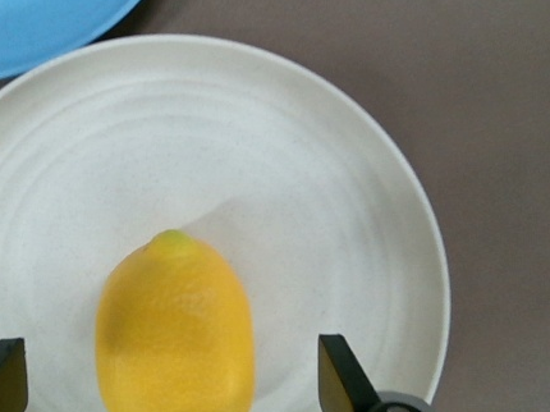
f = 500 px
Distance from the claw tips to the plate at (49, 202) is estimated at 0.089 meters.
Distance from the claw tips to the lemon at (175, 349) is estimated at 0.011 meters.
